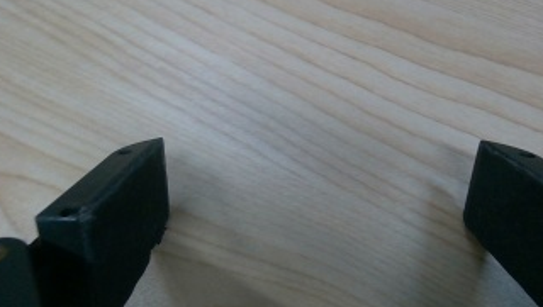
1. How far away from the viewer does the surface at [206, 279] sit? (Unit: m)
around 0.095 m
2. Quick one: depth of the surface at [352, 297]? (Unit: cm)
around 9.2 cm
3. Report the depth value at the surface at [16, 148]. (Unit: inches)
around 4.5 in
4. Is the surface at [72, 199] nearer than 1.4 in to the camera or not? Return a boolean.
false
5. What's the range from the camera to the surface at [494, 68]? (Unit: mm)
around 122 mm
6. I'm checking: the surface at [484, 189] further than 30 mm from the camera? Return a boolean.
true
